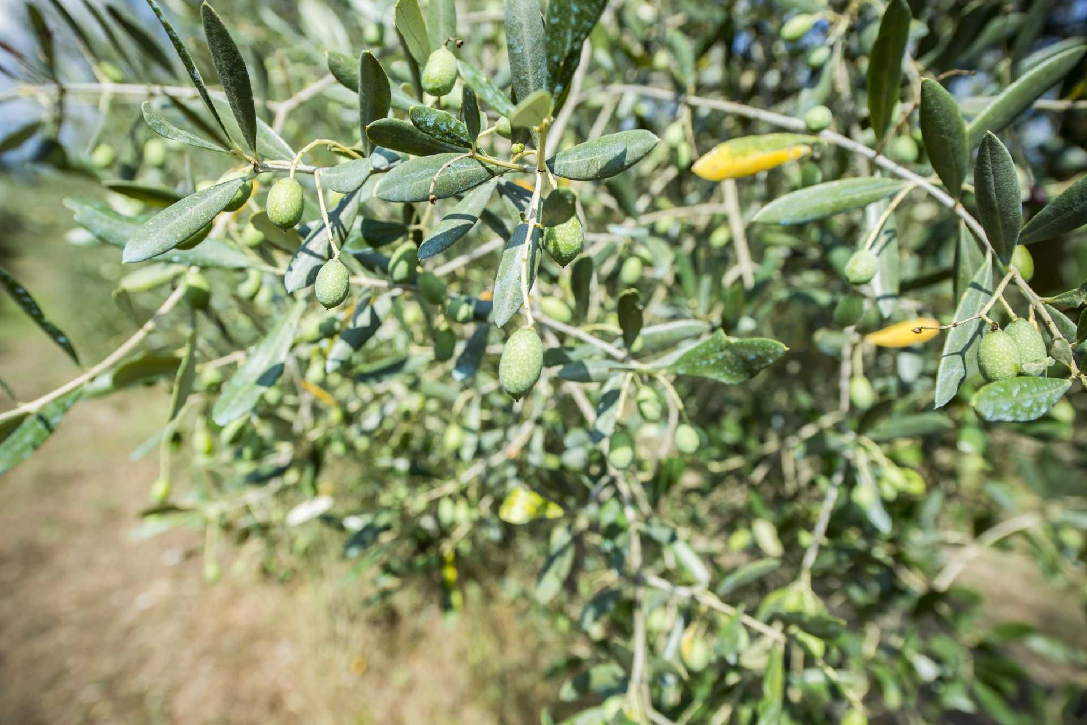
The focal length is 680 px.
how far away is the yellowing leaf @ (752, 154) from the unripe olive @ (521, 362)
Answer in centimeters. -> About 14.0 centimeters, straight-line.
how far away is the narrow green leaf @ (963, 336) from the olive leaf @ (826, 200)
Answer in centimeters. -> About 6.9 centimeters, straight-line.
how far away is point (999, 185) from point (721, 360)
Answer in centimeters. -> About 9.4 centimeters, straight-line.
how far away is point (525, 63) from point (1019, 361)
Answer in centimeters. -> About 15.4 centimeters, straight-line.
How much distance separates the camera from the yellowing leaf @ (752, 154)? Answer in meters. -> That's 0.254 meters.
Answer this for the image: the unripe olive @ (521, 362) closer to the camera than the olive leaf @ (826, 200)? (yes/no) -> yes
